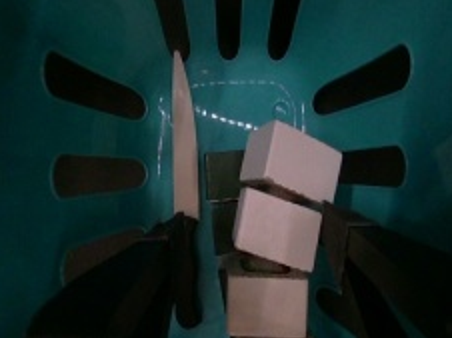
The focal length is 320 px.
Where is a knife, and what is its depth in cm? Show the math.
Pixel: (185, 153)
Edge pixels: (175, 190), (197, 189)
Span in the image = √((197 − 175)² + (190 − 189)²) = 22 px
Physical span ≈ 1.3 cm
Distance from the camera = focal length × physical span / span in the image = 320 × 1.3 / 22 = 18.9 cm
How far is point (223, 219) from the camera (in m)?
0.164
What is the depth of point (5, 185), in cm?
10.7
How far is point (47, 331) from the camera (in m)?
0.071
